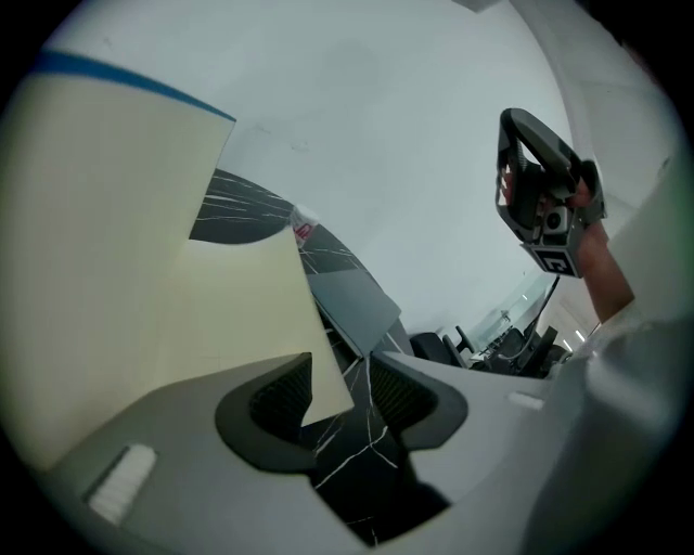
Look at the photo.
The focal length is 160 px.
Q: Quick one: depth of the spot at [245, 204], in inches?
A: 12.9 in
Q: From where this photo was taken, how far away is the spot at [409, 269], in inches?
A: 30.5 in
Q: Estimate depth: the spot at [316, 422]. Give it in inches.
A: 4.6 in
Q: Figure out whether the spot at [444, 232] or the spot at [257, 288] is nearer the camera.
A: the spot at [257, 288]
Q: Between the spot at [331, 181] and the spot at [245, 204], what's the distance, in inches?
A: 12.1 in
